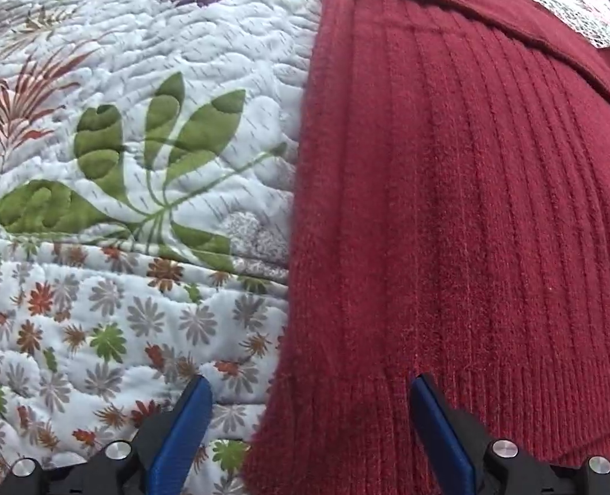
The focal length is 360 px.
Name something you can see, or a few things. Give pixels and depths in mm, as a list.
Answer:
- quilt (79, 154): 134 mm

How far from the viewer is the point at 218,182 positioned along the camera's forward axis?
0.450 feet

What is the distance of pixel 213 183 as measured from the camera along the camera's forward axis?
0.136 m

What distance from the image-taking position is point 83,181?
127 millimetres

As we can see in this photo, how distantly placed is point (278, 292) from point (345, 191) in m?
0.051

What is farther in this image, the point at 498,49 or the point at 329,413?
the point at 498,49

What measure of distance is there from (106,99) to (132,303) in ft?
0.364

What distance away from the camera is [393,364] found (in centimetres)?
12.5

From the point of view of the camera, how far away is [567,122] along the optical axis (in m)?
0.220

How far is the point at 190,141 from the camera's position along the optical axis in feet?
0.456

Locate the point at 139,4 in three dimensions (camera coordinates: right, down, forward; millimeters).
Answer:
(-119, -181, 192)

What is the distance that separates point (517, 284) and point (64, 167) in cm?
22.0

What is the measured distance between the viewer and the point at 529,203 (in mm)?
174

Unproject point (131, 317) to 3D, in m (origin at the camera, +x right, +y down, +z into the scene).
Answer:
(-0.060, 0.023, 0.110)

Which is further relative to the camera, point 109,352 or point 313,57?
point 313,57

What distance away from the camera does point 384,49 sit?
0.641ft

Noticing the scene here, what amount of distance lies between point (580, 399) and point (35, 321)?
25.2 cm

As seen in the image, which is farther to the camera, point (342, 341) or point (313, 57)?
point (313, 57)
